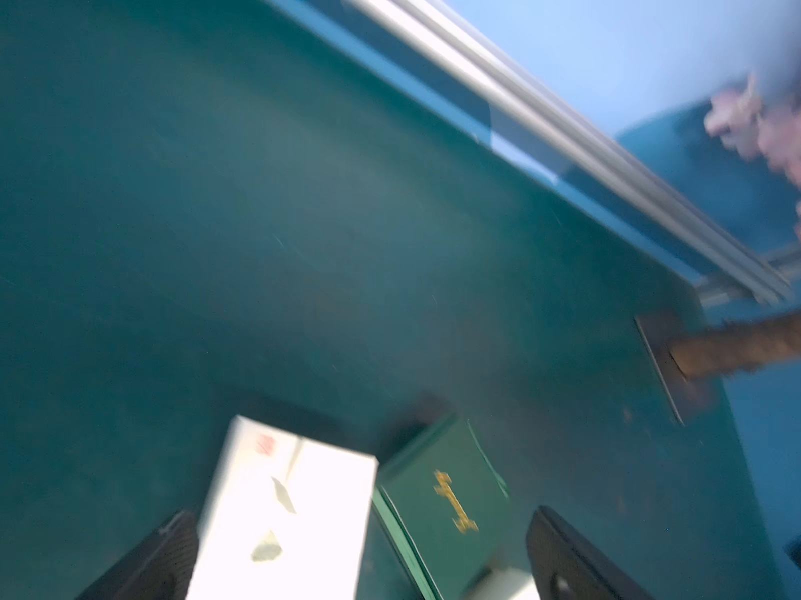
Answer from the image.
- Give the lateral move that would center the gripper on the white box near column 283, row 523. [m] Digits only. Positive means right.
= -0.042
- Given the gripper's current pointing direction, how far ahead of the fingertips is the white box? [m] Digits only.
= 0.047
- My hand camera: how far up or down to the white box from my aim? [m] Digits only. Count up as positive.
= -0.079
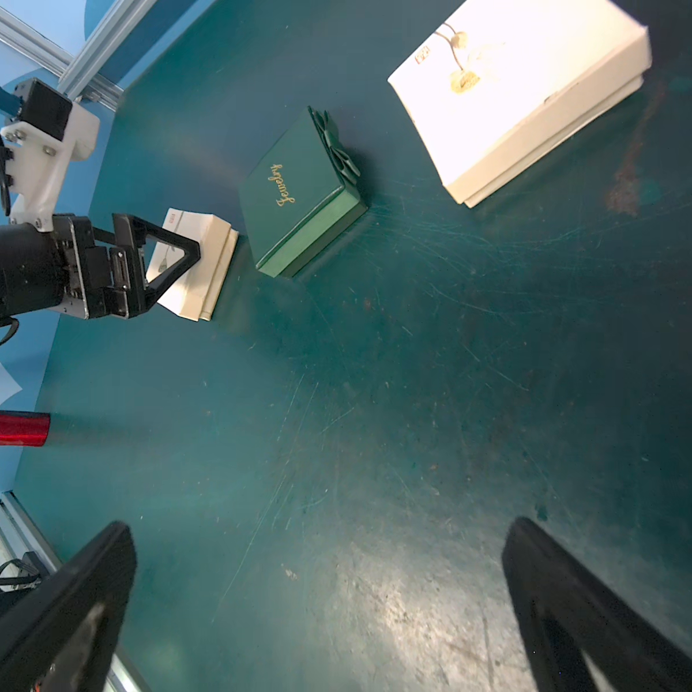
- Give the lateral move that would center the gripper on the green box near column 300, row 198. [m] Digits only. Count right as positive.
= -0.013
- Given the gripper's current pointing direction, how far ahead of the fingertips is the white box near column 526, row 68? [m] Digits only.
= 0.146
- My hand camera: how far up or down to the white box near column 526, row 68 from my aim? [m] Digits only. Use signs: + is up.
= 0.109
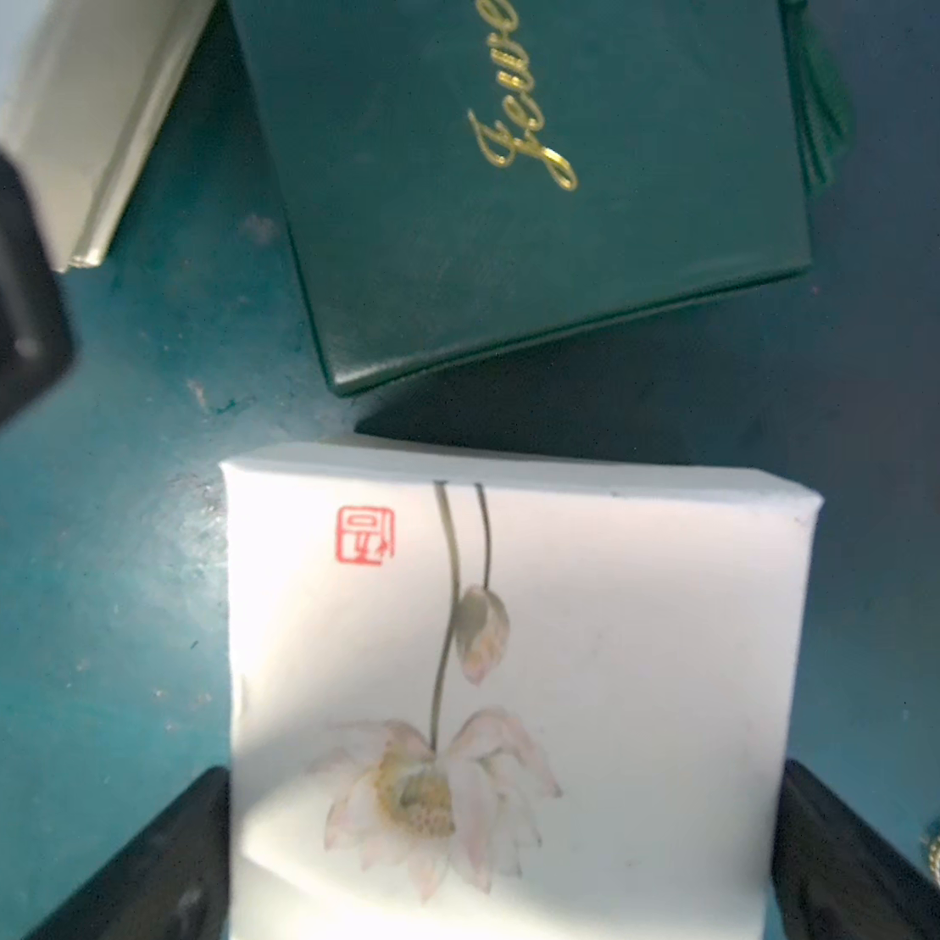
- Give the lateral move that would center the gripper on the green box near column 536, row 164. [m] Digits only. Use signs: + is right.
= 0.003
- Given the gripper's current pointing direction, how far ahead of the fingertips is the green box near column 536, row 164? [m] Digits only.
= 0.045
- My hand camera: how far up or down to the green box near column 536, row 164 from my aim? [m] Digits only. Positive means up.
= 0.091
